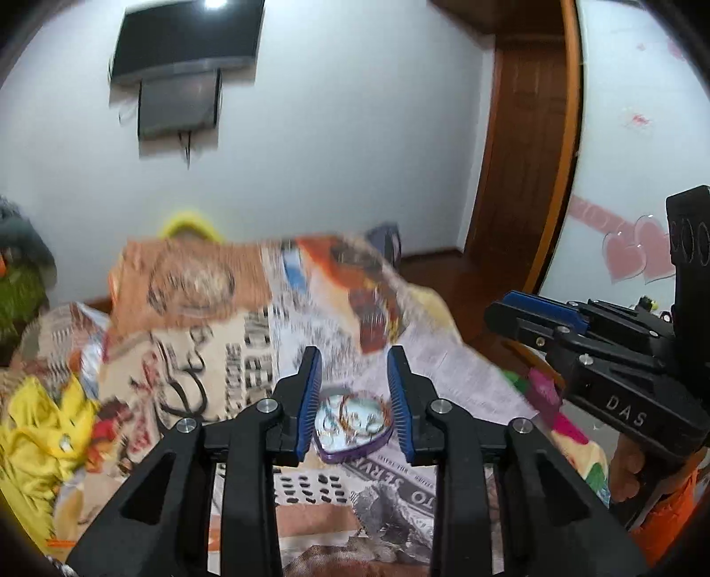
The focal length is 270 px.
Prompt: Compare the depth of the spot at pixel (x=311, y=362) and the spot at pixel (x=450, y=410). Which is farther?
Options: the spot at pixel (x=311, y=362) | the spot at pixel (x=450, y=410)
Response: the spot at pixel (x=311, y=362)

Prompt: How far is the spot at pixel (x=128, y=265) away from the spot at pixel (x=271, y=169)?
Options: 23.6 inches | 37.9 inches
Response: 37.9 inches

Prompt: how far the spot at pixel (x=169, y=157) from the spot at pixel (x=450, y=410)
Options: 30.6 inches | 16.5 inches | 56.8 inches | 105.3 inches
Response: 56.8 inches

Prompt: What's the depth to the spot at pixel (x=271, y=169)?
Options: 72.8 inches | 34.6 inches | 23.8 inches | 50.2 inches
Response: 50.2 inches

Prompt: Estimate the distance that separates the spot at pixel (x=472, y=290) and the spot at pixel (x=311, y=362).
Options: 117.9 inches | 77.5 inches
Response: 77.5 inches

